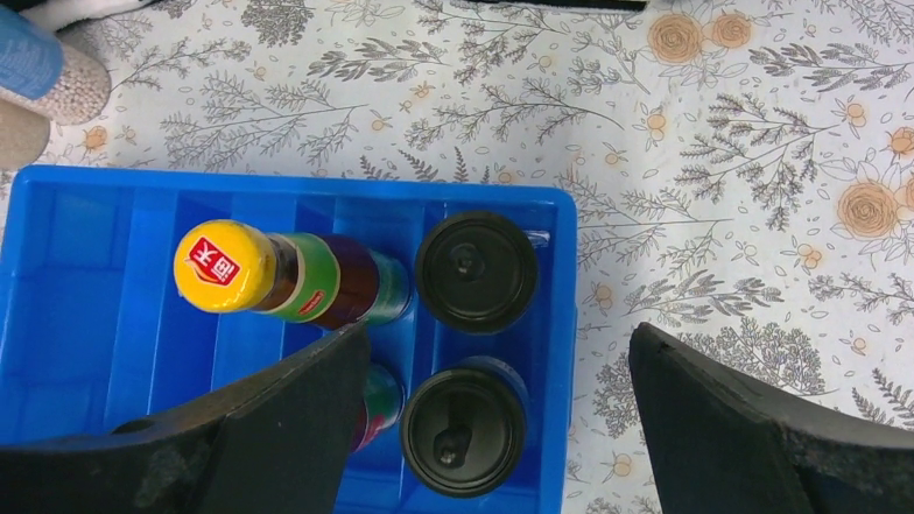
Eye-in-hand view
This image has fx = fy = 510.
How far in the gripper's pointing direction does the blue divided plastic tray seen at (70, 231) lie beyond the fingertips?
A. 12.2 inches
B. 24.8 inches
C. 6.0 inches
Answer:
C
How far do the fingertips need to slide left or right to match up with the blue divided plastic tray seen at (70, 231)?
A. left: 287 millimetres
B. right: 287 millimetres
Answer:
A
